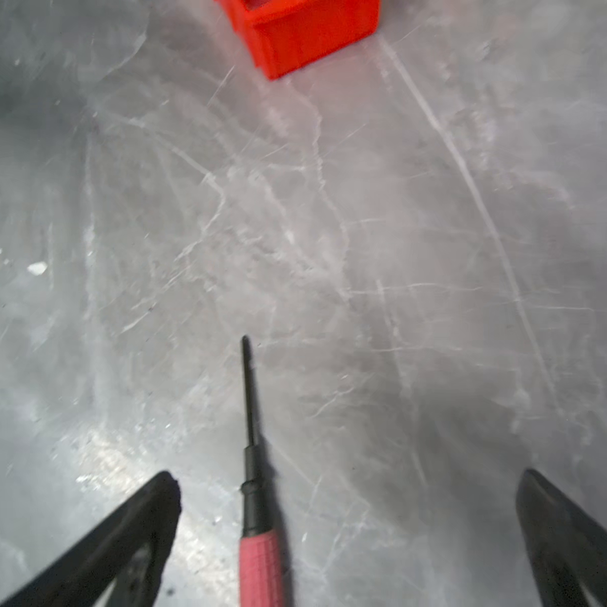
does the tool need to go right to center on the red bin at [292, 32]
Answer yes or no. no
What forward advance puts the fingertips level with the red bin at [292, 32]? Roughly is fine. 0.27 metres
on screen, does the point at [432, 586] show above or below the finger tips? below
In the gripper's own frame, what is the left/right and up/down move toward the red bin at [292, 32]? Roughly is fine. 0.03 metres to the left, 0.14 metres up
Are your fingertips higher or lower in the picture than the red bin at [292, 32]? lower
